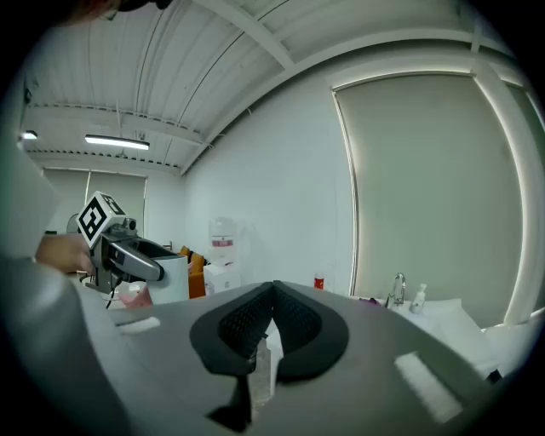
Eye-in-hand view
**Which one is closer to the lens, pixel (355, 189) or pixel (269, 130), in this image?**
pixel (355, 189)

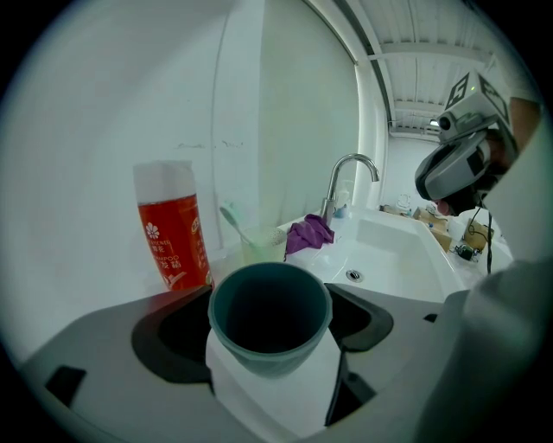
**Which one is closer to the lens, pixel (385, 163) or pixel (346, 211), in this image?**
pixel (346, 211)

